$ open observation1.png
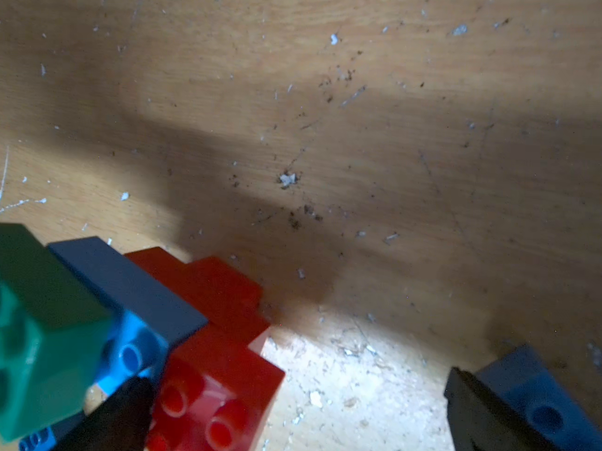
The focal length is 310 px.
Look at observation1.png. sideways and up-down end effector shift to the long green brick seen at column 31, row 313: Left by 7 centimeters, up by 3 centimeters
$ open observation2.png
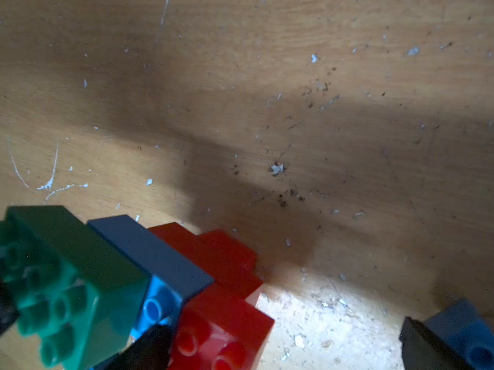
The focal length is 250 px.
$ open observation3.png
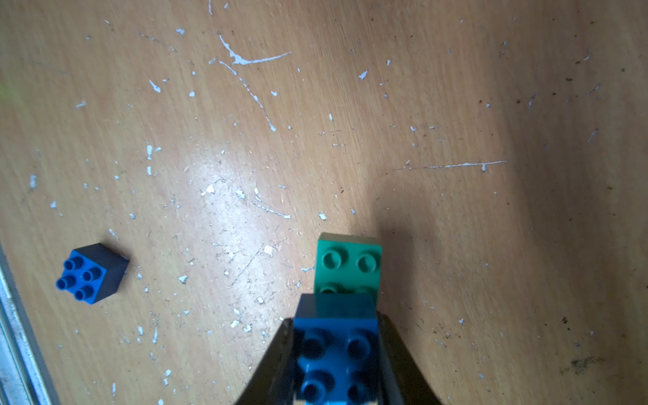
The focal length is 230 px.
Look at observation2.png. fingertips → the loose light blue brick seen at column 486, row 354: 7 centimeters
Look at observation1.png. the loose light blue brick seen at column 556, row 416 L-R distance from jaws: Right by 7 centimeters
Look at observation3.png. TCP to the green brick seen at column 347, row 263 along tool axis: 2 centimeters
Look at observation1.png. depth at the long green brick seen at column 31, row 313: 8 centimeters
